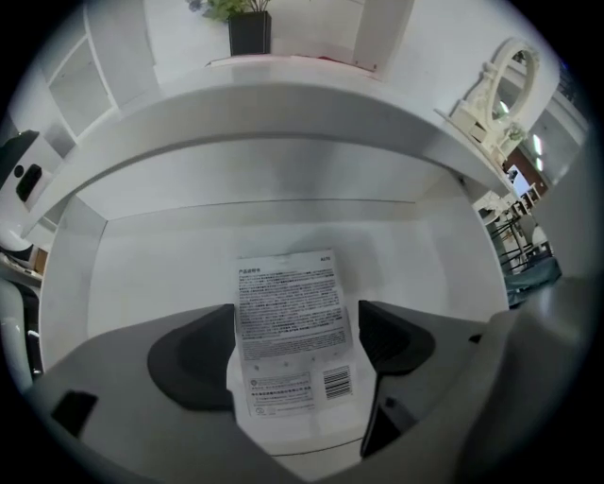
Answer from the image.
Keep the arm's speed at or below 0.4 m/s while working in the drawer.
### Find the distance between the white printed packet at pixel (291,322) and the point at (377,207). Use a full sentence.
The straight-line distance between the white printed packet at pixel (291,322) and the point at (377,207) is 16.7 centimetres.

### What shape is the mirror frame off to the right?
It is a rounded oval.

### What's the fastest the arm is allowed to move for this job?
0.4 m/s

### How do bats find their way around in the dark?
Most bats use echolocation, listening for the echoes of their own calls.

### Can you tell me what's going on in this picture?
A gripper with dark-tipped jaws is reaching into an open white drawer around a pale packet covered in printed text, with a potted plant and a white mirror in the background.

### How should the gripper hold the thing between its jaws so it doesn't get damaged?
Gently, by its side edges

